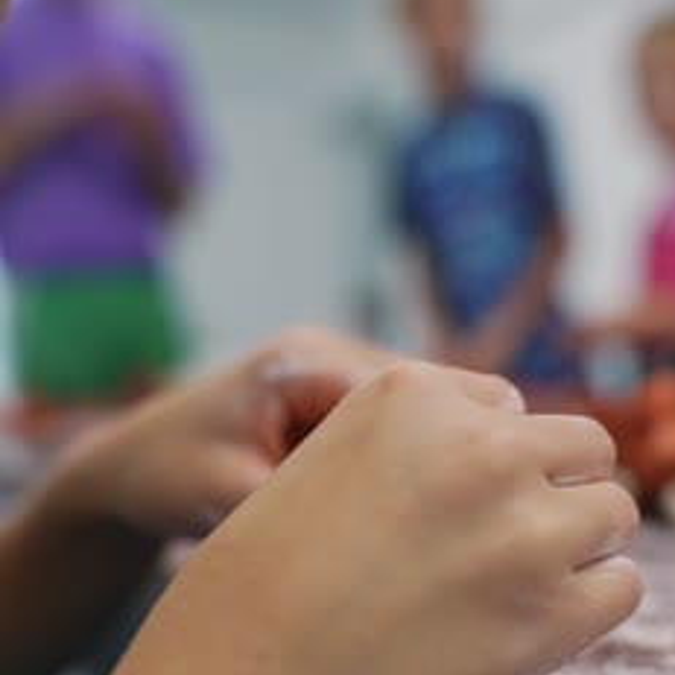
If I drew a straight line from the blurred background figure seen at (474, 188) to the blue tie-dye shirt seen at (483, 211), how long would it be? 0.04 m or so.
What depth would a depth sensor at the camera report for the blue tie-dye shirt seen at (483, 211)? It's about 2.90 m away.
